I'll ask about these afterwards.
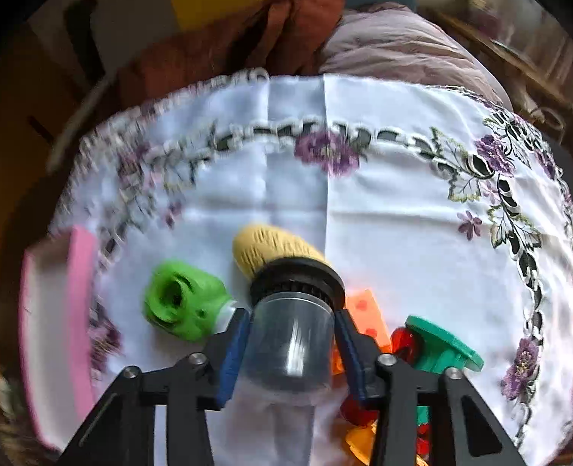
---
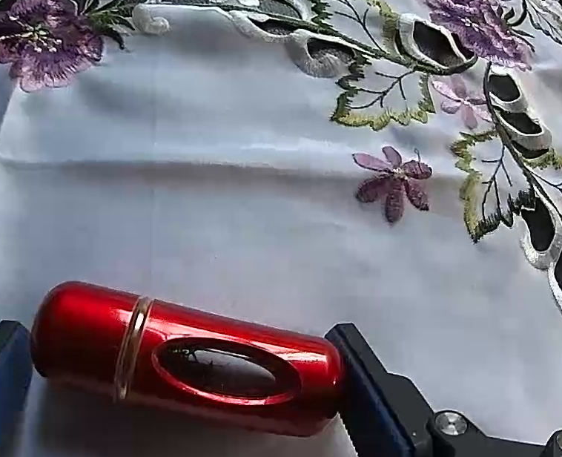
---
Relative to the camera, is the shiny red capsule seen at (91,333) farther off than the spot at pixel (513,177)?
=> no
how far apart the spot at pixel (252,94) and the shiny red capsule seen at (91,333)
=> 99mm
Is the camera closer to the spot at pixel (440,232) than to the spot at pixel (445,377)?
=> no
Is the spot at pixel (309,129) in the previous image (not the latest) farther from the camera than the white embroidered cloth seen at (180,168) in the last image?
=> yes
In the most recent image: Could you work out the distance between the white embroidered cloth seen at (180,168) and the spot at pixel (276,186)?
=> 30mm
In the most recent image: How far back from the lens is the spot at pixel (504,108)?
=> 181mm
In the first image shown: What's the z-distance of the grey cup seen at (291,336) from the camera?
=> 92mm
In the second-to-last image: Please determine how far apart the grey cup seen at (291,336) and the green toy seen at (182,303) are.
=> 73mm
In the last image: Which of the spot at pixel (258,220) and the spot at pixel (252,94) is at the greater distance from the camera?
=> the spot at pixel (252,94)
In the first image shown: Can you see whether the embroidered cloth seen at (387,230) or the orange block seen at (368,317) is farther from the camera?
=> the embroidered cloth
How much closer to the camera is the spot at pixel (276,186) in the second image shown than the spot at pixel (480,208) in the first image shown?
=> 23mm
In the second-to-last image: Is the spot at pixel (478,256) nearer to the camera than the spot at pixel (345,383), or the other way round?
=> the spot at pixel (345,383)
